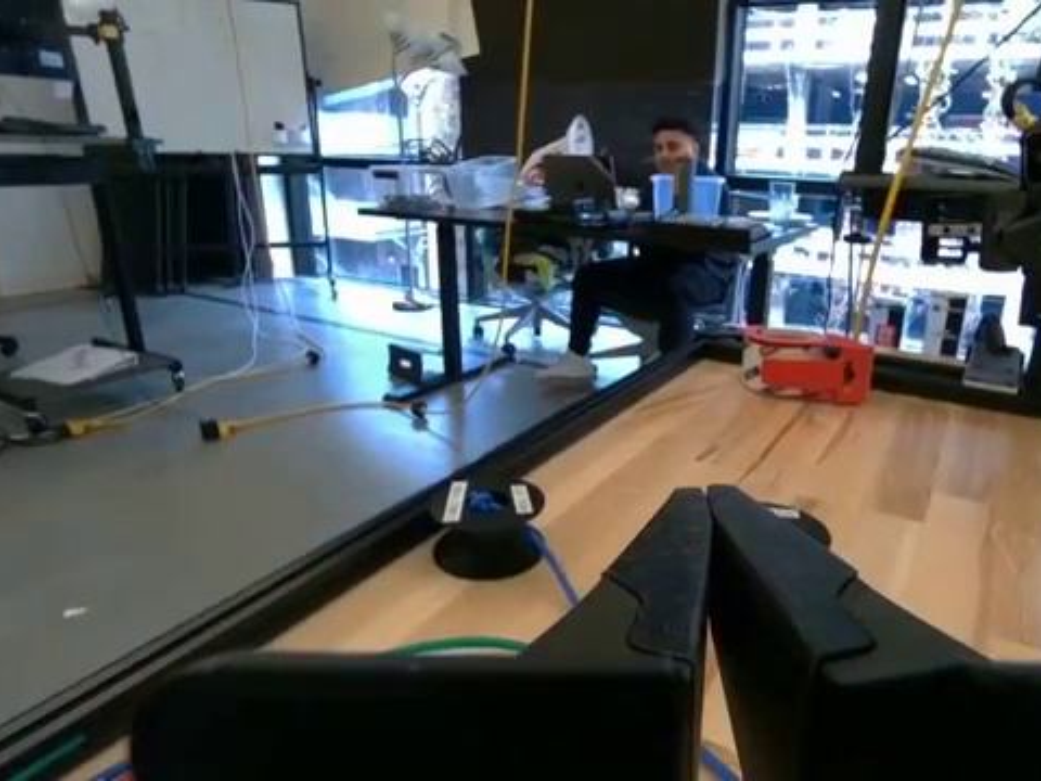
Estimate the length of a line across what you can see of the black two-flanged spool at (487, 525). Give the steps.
Physical span ≈ 6.2 cm
Endpoints: (487, 480), (487, 578)
Span in the image = 578 − 480 = 98 px
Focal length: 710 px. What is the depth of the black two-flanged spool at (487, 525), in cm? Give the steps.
Distance from the camera = focal length × physical span ÷ span in the image = 710 × 6.2 ÷ 98 = 44.9 cm
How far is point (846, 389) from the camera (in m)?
0.697
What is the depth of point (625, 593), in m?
0.069
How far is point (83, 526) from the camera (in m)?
1.999
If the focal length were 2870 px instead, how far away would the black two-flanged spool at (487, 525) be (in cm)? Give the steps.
Distance from the camera = focal length × physical span ÷ span in the image = 2870 × 6.2 ÷ 98 = 181.6 cm
